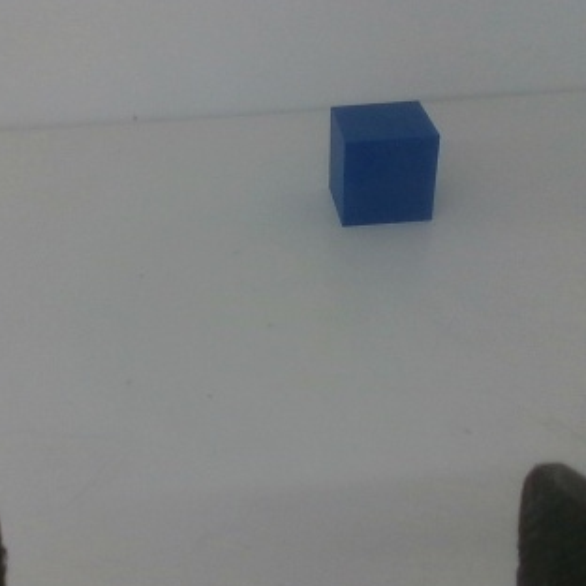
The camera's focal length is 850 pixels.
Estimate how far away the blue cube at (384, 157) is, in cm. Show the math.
Physical size ≈ 6.5 cm
Endpoints: (384, 104), (384, 224)
Size in the image = 224 - 104 = 120 px
Distance = focal length × physical size / size in the image = 850 × 6.5 / 120 = 46.0 cm
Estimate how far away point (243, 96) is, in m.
0.60
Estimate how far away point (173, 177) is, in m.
0.54
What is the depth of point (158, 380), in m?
0.37
